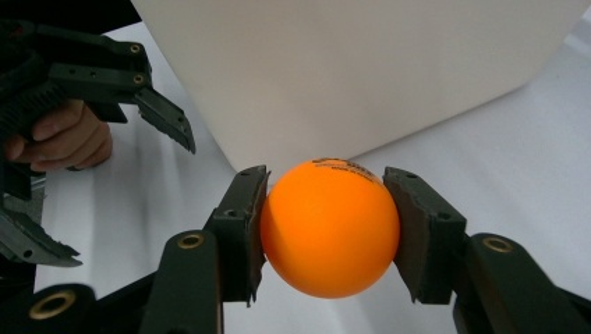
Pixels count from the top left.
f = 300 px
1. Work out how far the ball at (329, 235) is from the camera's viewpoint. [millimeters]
63
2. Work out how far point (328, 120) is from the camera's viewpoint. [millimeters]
169
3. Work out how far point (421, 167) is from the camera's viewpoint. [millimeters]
210
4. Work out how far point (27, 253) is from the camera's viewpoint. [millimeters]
139
